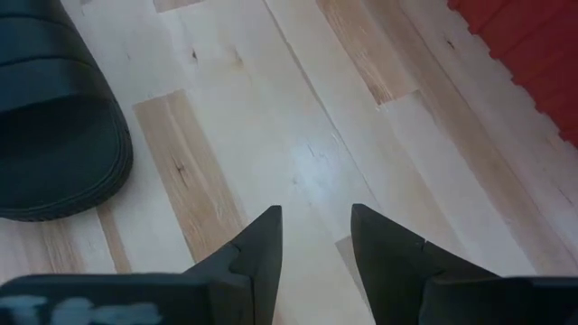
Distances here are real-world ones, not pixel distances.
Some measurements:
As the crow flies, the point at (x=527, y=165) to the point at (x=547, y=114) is 6.0 centimeters.
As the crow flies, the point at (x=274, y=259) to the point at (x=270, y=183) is 13.2 centimeters.
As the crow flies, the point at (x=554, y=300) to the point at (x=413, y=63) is 26.2 centimeters.
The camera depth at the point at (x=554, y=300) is 3.6 centimeters.
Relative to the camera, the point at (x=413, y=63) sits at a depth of 26.2 centimeters.
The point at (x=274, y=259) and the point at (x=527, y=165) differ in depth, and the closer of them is the point at (x=274, y=259).
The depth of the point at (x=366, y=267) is 9.0 centimeters.
